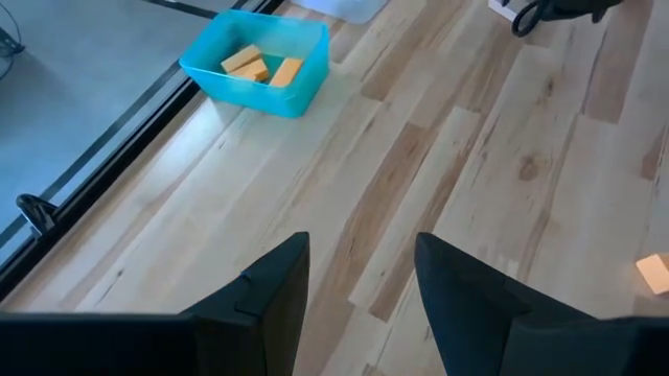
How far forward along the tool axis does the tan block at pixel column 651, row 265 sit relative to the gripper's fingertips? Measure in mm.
161 millimetres
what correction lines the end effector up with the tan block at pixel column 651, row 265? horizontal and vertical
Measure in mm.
right 268 millimetres, then down 108 millimetres
